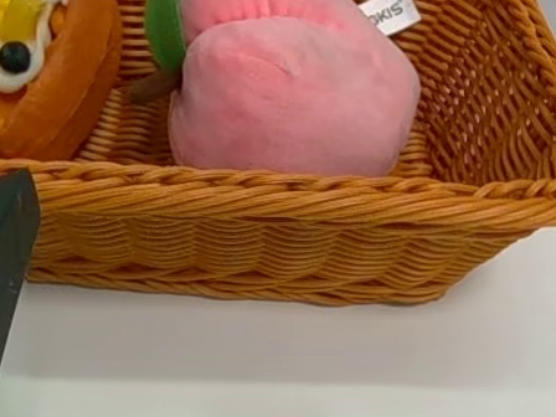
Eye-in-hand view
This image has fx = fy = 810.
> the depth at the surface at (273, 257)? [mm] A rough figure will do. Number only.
301
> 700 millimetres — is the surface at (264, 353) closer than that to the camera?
yes
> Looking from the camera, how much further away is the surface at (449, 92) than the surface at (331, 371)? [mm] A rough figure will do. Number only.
79
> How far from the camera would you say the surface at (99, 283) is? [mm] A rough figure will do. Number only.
327
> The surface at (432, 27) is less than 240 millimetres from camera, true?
no
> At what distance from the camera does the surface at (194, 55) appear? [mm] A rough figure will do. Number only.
298
